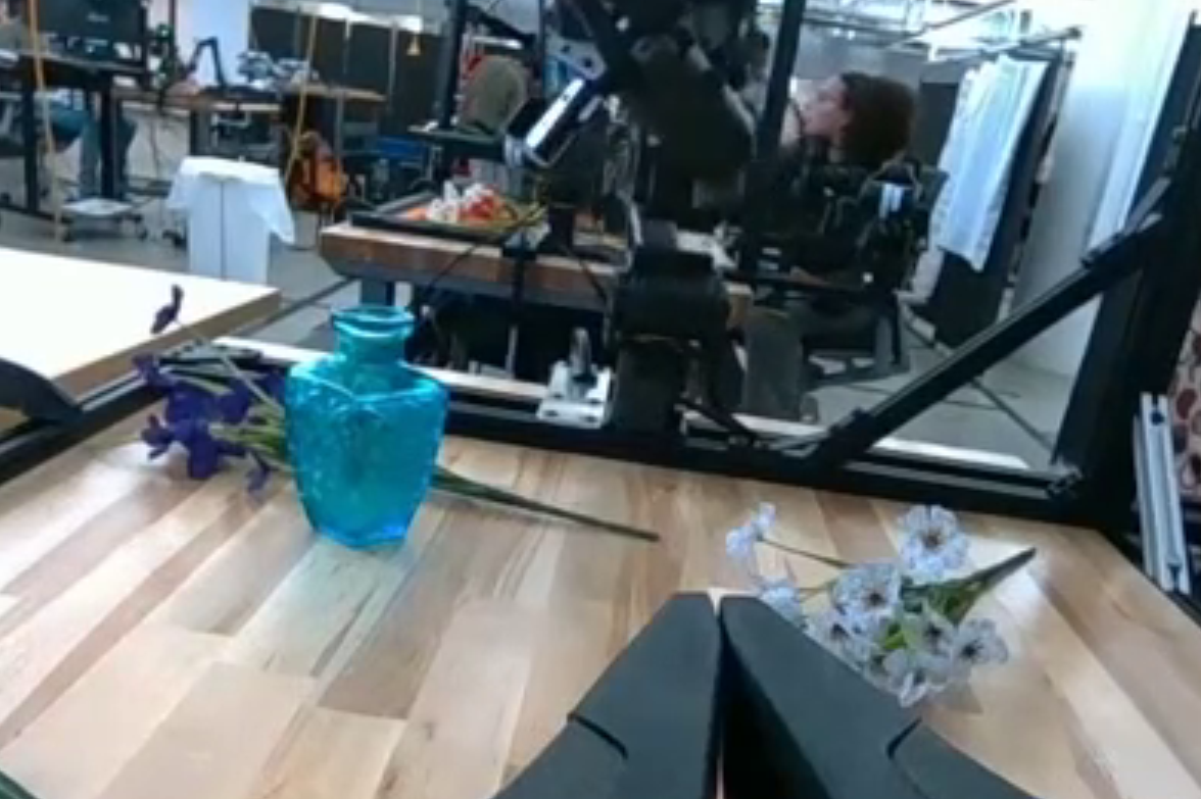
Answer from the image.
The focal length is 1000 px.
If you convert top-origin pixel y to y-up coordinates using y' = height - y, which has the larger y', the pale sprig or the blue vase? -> The blue vase
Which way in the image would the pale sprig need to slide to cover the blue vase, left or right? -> Left
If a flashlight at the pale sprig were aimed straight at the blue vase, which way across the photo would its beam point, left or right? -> Left
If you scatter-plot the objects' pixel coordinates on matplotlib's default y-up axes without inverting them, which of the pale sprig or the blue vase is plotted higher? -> The pale sprig
